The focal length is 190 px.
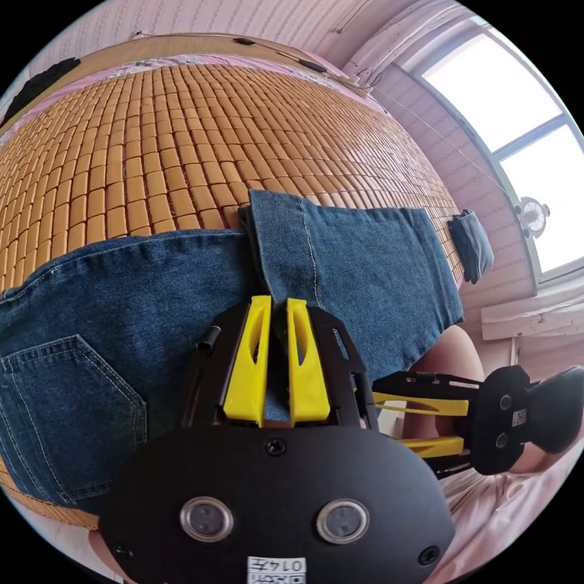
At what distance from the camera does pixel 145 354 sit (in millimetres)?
120

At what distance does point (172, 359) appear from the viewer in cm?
12.9

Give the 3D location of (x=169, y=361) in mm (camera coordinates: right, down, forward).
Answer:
(-97, 55, 128)

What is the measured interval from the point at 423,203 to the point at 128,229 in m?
0.720

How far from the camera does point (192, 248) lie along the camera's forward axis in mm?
160

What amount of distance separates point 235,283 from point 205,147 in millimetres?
222

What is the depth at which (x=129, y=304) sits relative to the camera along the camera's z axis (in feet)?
0.397

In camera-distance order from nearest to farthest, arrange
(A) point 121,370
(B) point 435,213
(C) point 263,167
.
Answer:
(A) point 121,370 < (C) point 263,167 < (B) point 435,213

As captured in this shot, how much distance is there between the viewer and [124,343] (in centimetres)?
11.2

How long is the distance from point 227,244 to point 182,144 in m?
0.194

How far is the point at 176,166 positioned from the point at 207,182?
52mm

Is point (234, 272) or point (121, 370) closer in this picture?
point (121, 370)

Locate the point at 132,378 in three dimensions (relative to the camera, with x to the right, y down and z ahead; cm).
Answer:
(-12.3, 6.6, 10.9)

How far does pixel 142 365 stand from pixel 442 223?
33.72 inches

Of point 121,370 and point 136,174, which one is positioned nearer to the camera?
point 121,370

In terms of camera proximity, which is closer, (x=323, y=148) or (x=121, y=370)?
(x=121, y=370)

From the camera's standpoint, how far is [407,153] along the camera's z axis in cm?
62.9

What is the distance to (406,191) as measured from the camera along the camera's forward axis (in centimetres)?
45.6

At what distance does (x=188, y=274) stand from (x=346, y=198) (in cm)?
28.8

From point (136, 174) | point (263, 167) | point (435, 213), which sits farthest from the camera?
point (435, 213)

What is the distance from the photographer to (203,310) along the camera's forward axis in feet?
0.508

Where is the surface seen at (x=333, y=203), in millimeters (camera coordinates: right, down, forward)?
(68, -143, 293)

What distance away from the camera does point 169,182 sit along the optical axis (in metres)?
0.186
